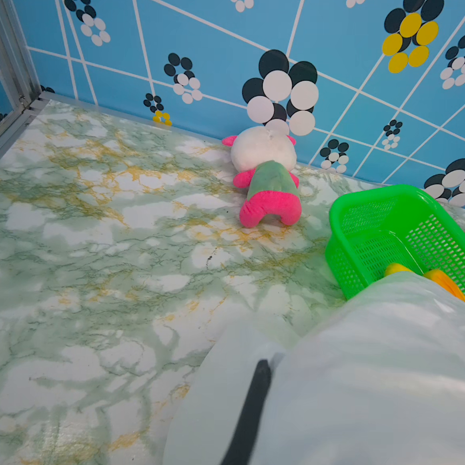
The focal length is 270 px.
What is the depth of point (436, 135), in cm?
58.8
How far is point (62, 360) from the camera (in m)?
0.289
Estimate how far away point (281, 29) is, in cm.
44.2
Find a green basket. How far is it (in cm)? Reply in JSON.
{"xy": [390, 224], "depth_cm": 54.9}
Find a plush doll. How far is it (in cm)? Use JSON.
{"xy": [264, 157], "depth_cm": 46.5}
